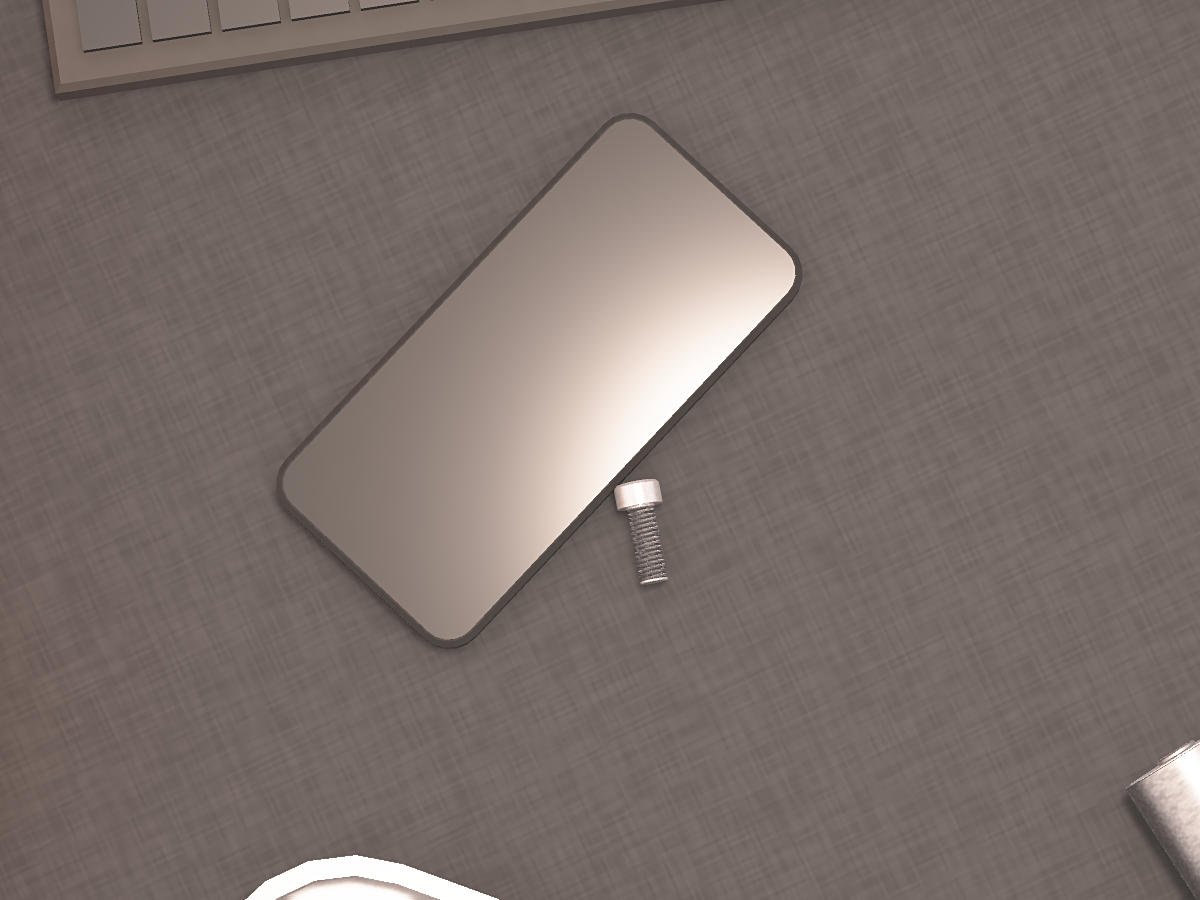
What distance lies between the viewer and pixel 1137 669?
1.193m

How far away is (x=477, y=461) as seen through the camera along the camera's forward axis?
3.911 feet

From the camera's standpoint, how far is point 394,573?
1189 millimetres

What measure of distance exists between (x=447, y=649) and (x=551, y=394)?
7.4 cm

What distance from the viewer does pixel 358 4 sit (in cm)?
120.1

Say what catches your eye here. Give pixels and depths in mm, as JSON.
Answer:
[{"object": "phone", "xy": [539, 380], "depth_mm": 1195}]

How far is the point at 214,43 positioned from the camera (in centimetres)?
120.0

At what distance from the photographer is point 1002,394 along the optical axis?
1202mm

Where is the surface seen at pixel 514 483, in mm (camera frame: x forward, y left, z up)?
(1191, 23, -9)

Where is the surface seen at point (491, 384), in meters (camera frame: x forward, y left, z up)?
(1.195, 0.029, 0.018)

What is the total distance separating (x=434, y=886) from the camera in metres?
1.172

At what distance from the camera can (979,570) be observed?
3.925ft

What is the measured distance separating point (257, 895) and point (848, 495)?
192 mm

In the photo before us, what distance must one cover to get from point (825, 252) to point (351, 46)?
0.462ft

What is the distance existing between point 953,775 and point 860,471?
8.6cm
